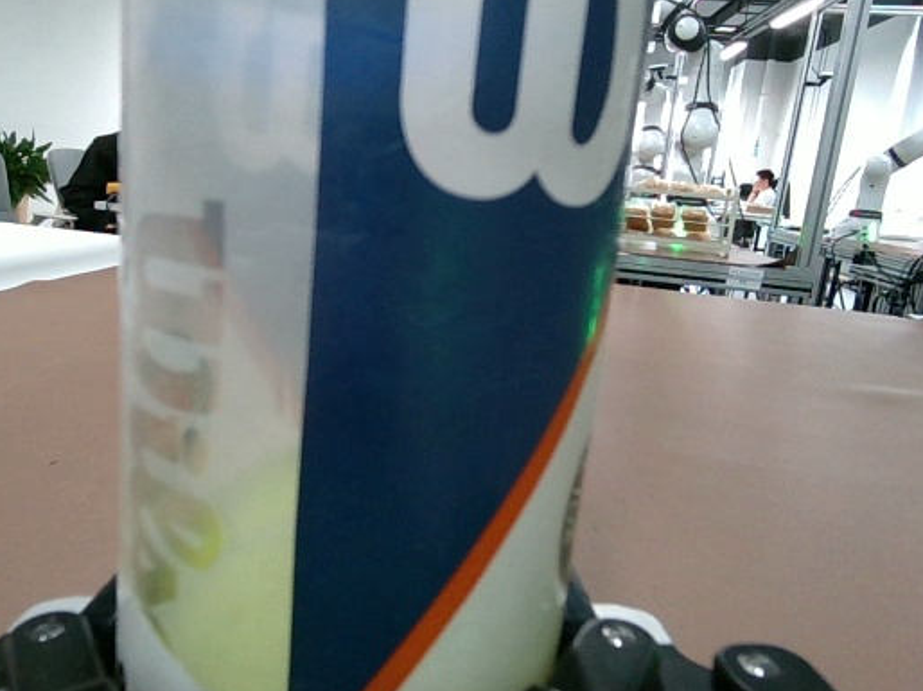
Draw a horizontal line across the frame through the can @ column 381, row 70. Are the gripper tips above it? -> No.
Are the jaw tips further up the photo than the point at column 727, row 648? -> Yes.
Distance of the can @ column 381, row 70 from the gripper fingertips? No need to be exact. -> 129 mm.
